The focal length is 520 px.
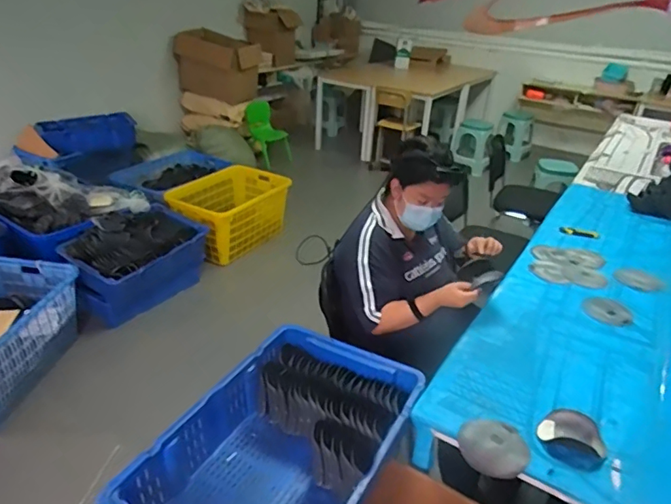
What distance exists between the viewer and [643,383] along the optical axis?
140.8cm

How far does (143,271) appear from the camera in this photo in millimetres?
2664

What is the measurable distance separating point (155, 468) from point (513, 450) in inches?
30.69

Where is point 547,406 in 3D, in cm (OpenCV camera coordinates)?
(52.3, 38.1, 127.7)

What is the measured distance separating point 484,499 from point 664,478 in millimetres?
677

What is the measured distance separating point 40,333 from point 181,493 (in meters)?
1.508

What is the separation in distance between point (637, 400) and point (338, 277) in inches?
36.89

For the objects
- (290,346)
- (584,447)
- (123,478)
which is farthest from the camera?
(290,346)

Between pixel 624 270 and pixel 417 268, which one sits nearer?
pixel 417 268

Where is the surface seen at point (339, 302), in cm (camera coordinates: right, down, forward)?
(1.5, 17.6, 180.3)

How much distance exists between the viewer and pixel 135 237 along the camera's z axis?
275.6cm

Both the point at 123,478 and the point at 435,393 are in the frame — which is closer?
the point at 123,478

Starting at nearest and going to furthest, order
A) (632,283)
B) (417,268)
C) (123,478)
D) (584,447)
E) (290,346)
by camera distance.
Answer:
(123,478) → (584,447) → (290,346) → (417,268) → (632,283)

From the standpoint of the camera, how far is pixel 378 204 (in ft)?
5.700

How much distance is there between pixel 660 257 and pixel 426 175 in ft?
3.989

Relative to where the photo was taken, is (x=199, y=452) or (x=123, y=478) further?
(x=199, y=452)

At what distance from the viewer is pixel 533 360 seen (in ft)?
4.700

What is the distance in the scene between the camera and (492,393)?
130.2cm

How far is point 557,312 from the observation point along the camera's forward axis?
168.8 centimetres

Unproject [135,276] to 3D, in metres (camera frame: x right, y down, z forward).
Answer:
(-1.034, 0.127, 2.680)

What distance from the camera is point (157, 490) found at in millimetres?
1169

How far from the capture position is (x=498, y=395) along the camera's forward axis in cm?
129.9

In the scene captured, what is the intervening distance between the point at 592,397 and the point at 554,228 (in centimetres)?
110.9
